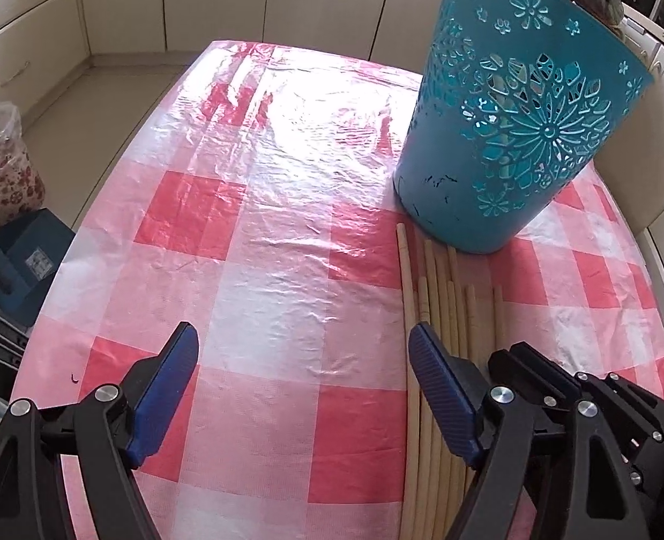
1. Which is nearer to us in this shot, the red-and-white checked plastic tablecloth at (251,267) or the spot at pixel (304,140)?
Of the red-and-white checked plastic tablecloth at (251,267) and the spot at pixel (304,140), the lower depth value goes to the red-and-white checked plastic tablecloth at (251,267).
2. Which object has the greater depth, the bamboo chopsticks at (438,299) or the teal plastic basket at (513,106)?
Comparing the bamboo chopsticks at (438,299) with the teal plastic basket at (513,106), the object at greater depth is the bamboo chopsticks.
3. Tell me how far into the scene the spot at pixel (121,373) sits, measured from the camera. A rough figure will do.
Along the camera's viewing axis, the spot at pixel (121,373) is 123 millimeters out.
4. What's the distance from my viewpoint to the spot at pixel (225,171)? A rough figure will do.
From the look of it, the spot at pixel (225,171) is 196 millimeters from the camera.
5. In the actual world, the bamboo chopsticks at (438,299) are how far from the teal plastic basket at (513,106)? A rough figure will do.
The segment joining the bamboo chopsticks at (438,299) and the teal plastic basket at (513,106) has a length of 112 millimeters.
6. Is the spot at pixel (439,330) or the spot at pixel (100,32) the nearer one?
Looking at the spot at pixel (439,330) and the spot at pixel (100,32), what sits nearer the lens is the spot at pixel (439,330).
